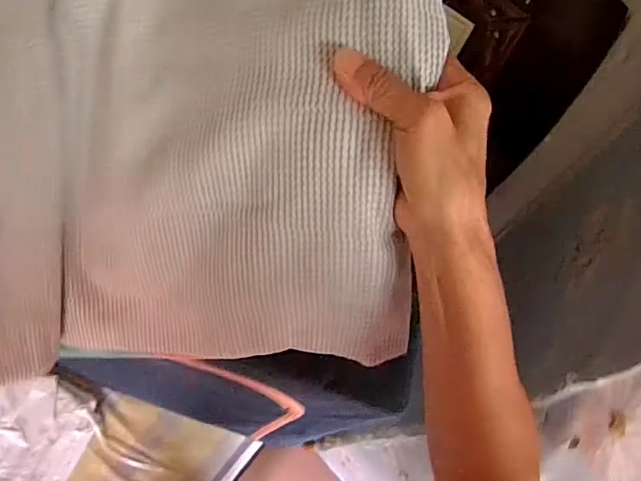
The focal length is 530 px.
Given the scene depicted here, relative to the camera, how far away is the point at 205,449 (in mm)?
773

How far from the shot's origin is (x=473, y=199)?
25.7 centimetres

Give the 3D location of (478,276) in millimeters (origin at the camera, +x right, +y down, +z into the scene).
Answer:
(82, 15, 263)

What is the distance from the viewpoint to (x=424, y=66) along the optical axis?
26.2cm

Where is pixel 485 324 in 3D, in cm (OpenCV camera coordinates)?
(9.1, 4.0, 27.1)

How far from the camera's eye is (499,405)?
285 mm

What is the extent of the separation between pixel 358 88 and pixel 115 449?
0.670 m

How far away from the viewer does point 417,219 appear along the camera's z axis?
0.266 metres

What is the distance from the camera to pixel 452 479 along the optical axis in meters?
0.306

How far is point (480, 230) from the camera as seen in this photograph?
262 mm

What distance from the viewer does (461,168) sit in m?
0.247

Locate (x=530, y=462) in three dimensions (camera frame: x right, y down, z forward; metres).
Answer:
(0.144, 0.129, 0.297)

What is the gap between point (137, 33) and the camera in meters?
0.307
